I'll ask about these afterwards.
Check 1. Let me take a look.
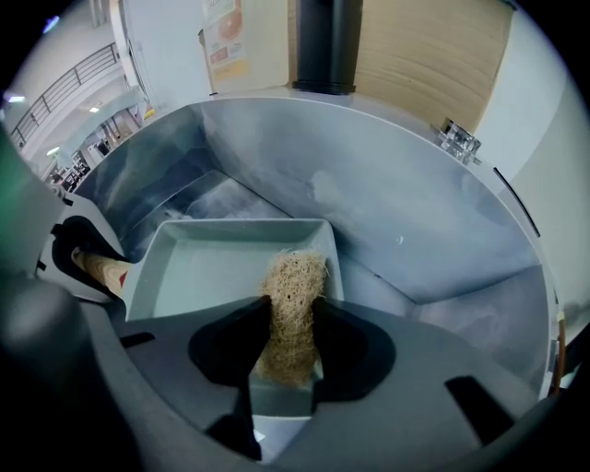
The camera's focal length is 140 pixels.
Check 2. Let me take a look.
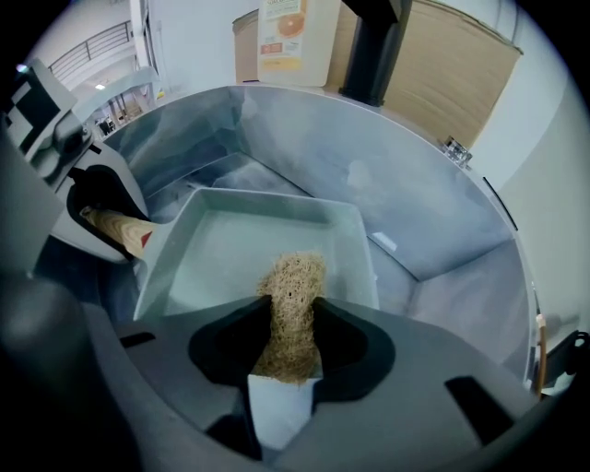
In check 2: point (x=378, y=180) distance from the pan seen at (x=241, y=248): 0.162 m.
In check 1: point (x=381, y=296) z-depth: 0.130 m.
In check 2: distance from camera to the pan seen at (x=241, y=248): 0.152 m.
